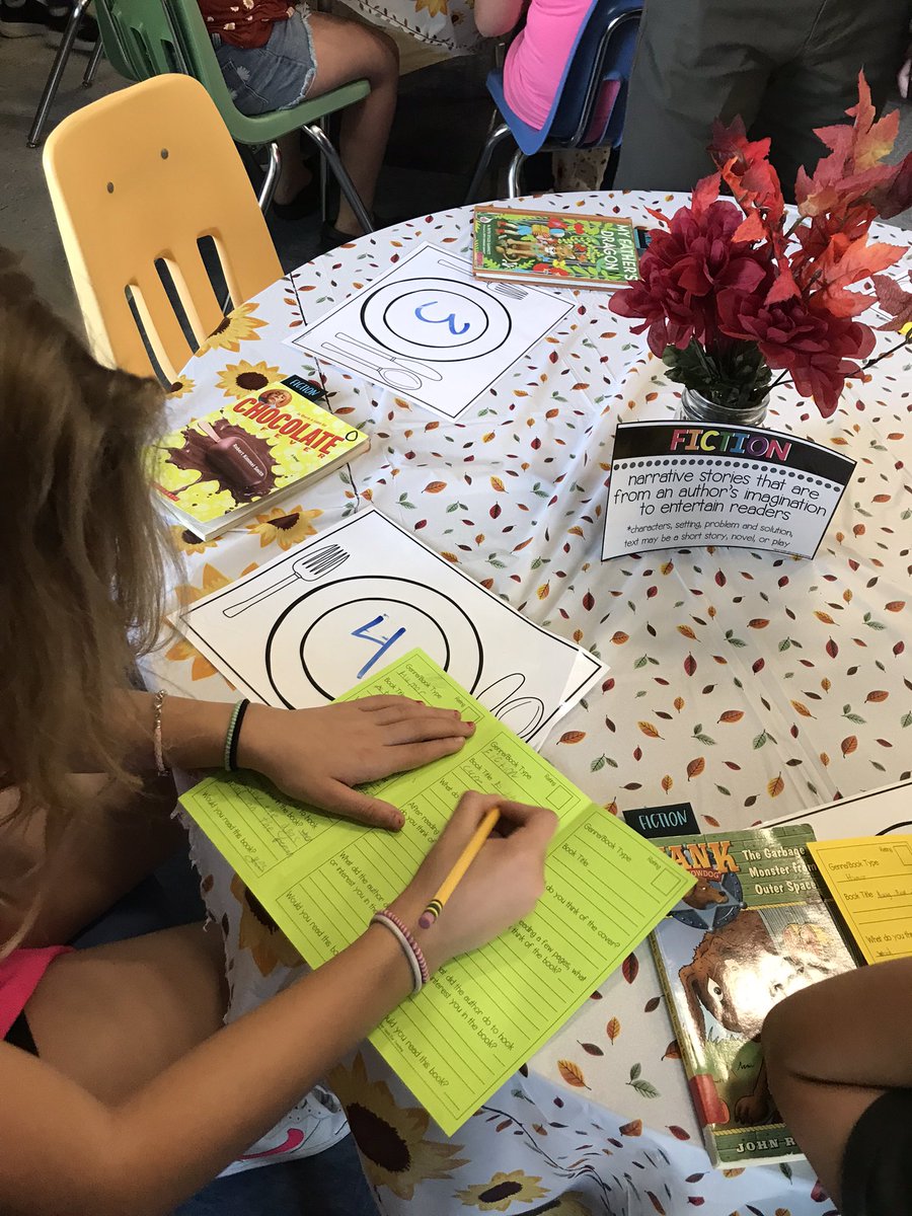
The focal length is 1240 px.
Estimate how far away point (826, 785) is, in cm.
82.4
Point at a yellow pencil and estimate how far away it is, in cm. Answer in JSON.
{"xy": [458, 868], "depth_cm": 73.6}
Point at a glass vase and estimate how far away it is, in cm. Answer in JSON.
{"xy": [719, 412], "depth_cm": 95.3}
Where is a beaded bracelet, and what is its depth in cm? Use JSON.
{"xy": [406, 946], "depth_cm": 70.6}
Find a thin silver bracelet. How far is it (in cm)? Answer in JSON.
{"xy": [158, 734], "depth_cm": 83.9}
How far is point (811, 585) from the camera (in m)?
0.951
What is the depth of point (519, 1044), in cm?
68.8
